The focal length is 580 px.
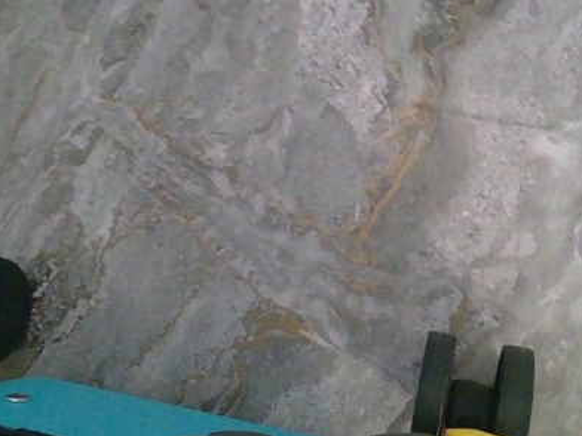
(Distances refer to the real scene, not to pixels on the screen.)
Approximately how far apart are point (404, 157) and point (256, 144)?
0.247ft

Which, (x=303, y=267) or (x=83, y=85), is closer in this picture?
(x=303, y=267)

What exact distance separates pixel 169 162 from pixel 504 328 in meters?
0.186

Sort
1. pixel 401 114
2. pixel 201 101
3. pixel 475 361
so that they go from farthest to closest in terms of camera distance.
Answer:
pixel 201 101, pixel 401 114, pixel 475 361

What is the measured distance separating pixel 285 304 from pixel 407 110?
111 mm

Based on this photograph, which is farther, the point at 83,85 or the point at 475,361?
the point at 83,85

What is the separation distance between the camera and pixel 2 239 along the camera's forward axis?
33.3cm

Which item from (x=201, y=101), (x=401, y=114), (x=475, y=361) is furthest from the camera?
(x=201, y=101)

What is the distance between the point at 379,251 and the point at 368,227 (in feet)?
0.041

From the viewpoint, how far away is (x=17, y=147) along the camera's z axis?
13.35 inches

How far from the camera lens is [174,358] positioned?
295 mm

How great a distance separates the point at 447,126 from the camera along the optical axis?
275 mm

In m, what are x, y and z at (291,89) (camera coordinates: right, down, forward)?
(0.001, -0.065, 0.299)

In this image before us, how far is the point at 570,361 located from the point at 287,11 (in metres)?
0.218

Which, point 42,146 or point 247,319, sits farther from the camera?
point 42,146

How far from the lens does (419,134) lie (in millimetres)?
278

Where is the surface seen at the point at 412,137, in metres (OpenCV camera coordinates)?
(0.058, -0.038, 0.279)

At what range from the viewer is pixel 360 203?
28.1 centimetres

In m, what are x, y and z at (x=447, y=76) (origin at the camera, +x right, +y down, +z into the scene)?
(0.075, -0.067, 0.278)

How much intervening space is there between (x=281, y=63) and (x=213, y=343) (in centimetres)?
14.6

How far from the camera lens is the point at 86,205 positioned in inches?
12.65

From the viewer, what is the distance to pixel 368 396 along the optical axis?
0.873 feet

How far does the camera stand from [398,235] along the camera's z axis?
0.898 ft
